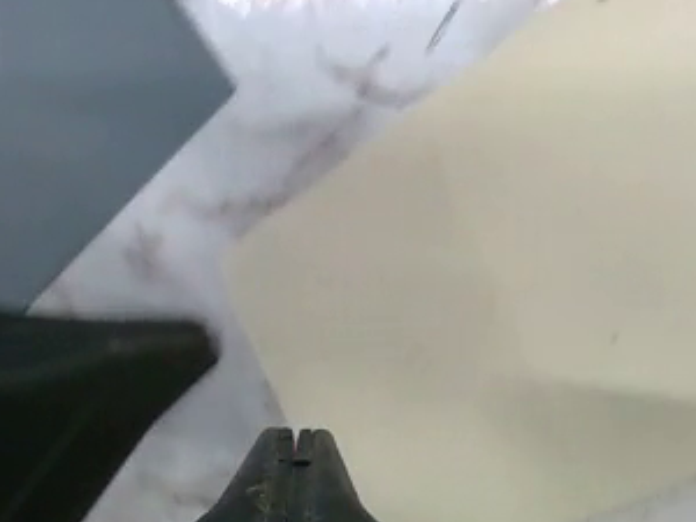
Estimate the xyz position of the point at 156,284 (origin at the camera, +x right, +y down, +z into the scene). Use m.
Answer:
(-0.058, 0.007, 0.275)

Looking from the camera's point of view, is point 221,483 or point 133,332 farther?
point 221,483

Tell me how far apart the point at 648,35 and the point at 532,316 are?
6.8 centimetres

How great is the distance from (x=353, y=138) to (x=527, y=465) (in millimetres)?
94

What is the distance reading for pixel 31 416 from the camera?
0.215 metres

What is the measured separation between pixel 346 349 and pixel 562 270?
0.064 m

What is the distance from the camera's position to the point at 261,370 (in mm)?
263

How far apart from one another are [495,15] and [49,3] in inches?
5.32

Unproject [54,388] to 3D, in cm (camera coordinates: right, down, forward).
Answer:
(-7.1, 3.1, 21.7)

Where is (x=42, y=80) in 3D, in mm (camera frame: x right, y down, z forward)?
(-92, -54, 278)

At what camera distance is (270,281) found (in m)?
0.255

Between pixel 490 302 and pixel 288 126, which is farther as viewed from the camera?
pixel 288 126

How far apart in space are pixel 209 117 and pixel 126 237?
4.9 centimetres

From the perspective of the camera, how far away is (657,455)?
210 millimetres

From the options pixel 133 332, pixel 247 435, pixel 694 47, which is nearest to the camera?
pixel 694 47

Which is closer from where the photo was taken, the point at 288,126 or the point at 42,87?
the point at 288,126

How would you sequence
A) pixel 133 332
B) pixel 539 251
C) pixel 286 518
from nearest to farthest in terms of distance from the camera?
pixel 286 518
pixel 539 251
pixel 133 332

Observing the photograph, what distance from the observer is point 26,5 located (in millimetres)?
275

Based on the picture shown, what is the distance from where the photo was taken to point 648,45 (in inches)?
7.89

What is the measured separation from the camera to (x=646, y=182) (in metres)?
0.203

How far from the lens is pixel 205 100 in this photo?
0.255m

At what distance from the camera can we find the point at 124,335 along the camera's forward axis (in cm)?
24.1

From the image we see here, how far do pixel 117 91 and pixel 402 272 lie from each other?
0.101 metres
